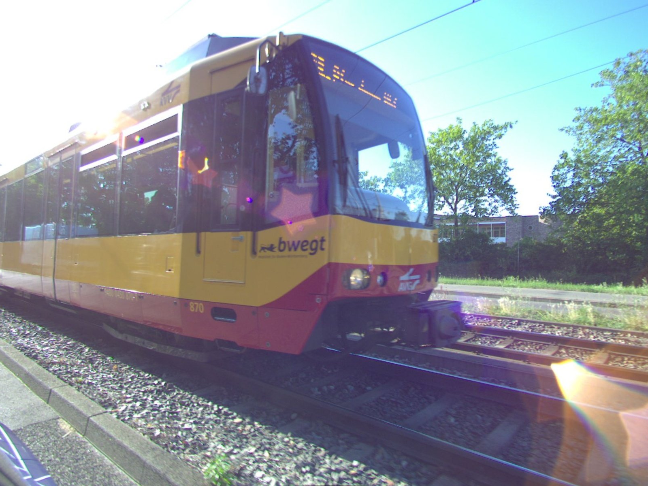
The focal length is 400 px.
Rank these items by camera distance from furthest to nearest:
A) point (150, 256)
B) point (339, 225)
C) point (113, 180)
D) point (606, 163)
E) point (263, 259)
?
point (606, 163)
point (113, 180)
point (150, 256)
point (263, 259)
point (339, 225)

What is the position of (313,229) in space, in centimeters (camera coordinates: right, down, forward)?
(-8, -11, 331)

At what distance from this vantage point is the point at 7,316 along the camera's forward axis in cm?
922

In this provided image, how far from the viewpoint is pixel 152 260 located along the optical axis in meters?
4.53

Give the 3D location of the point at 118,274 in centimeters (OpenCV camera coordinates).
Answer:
(-258, 39, 512)

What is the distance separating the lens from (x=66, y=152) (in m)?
6.81

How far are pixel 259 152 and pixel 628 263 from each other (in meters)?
28.2

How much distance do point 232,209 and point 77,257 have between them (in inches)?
137

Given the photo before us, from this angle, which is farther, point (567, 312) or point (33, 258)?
point (567, 312)

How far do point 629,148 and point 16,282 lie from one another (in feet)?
103

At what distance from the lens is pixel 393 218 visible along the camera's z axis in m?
3.64

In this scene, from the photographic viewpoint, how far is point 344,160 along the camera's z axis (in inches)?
133

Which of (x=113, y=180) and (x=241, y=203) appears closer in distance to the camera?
(x=241, y=203)

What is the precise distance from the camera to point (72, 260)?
6.29 m

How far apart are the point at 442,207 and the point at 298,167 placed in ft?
6.60

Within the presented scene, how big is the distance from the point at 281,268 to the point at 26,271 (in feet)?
23.8

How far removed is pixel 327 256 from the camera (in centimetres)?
325

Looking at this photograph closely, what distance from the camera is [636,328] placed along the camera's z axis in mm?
6652

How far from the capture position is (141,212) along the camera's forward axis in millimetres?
4900

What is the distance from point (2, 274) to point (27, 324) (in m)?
2.46

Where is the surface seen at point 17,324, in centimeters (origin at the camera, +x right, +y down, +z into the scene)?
(-584, 150, 779)

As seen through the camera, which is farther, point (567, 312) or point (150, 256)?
point (567, 312)

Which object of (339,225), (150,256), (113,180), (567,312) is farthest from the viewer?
(567,312)
